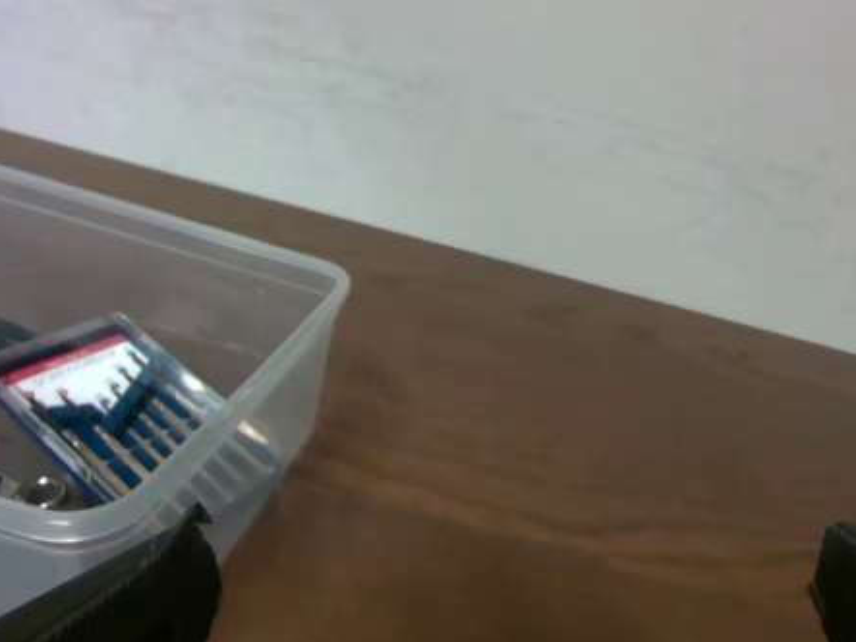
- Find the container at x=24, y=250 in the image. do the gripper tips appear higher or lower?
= lower
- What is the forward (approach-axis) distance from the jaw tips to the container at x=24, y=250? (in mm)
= 252
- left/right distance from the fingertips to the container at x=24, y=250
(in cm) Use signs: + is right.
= -26.4
